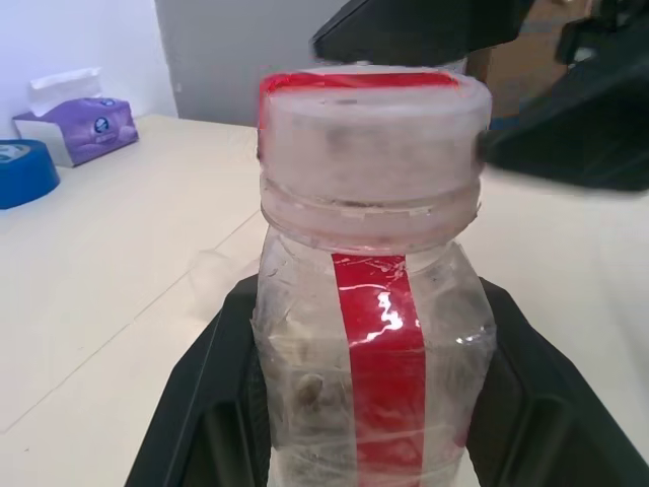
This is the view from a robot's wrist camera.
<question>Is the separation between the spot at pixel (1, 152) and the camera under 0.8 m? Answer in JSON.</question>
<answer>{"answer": true}</answer>
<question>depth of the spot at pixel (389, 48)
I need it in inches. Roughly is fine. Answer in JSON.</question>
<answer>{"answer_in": 4}</answer>
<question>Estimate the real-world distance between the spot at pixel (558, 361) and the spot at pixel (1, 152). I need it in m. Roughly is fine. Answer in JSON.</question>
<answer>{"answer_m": 0.62}</answer>
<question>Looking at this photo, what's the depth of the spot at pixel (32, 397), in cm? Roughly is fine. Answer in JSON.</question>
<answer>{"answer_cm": 24}</answer>
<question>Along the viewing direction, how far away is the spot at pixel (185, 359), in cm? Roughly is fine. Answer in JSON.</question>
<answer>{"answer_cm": 6}</answer>
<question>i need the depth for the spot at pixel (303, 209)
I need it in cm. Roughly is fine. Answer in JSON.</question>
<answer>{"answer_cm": 6}</answer>
